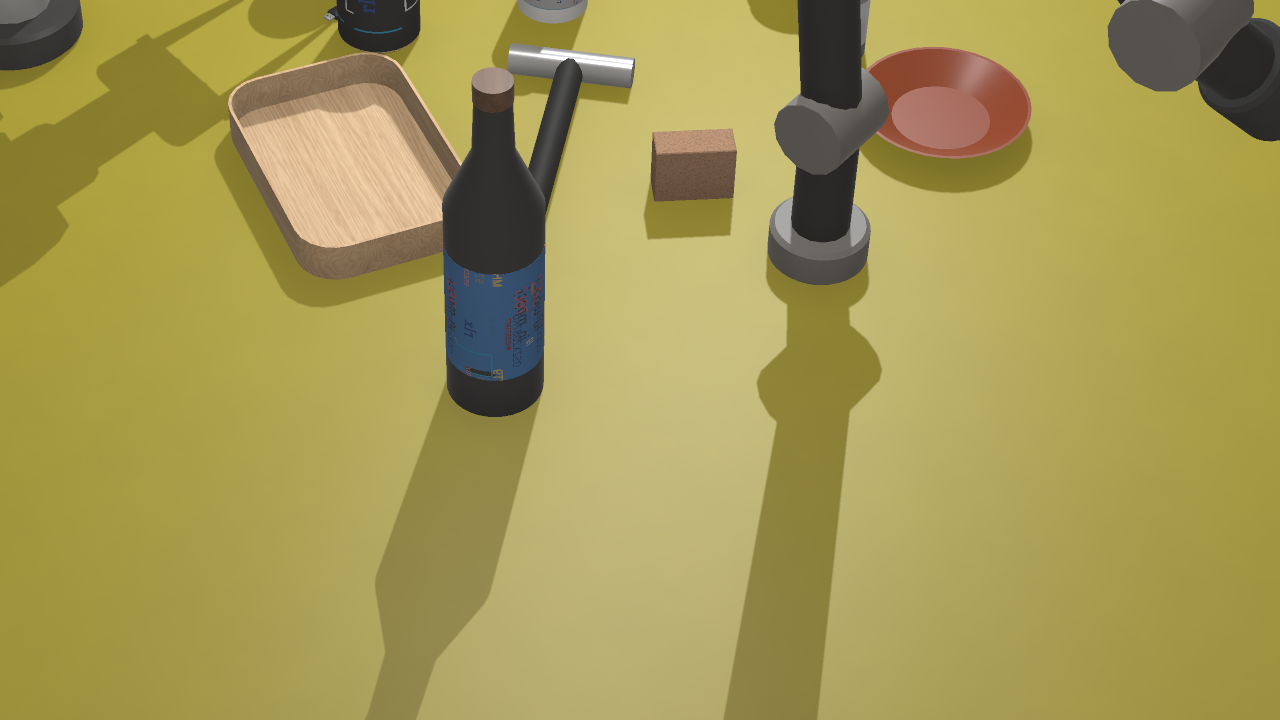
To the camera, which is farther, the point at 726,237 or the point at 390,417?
the point at 726,237

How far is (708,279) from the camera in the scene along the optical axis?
2155 mm

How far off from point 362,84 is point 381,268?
0.238m

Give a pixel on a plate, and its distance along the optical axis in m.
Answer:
(950, 102), 2.323 m

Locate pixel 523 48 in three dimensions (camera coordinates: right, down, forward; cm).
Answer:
(-10.3, -27.5, 232.2)

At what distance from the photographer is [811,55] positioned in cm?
201.9

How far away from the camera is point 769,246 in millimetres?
2164

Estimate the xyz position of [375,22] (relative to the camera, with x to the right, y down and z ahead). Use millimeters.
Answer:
(-234, -298, 2322)

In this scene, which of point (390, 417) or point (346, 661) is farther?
point (390, 417)

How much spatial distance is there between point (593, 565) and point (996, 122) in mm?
621

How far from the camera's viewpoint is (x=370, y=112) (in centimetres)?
228.8

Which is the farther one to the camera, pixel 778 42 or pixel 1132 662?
pixel 778 42

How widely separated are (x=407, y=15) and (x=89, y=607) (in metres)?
0.684

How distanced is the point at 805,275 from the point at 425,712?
0.528 meters

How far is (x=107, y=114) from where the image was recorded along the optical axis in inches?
89.74

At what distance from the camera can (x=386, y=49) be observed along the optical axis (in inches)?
92.31

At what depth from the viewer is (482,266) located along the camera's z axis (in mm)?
1925

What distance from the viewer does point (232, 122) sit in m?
2.237

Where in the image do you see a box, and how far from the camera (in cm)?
(693, 165), 219.7 cm
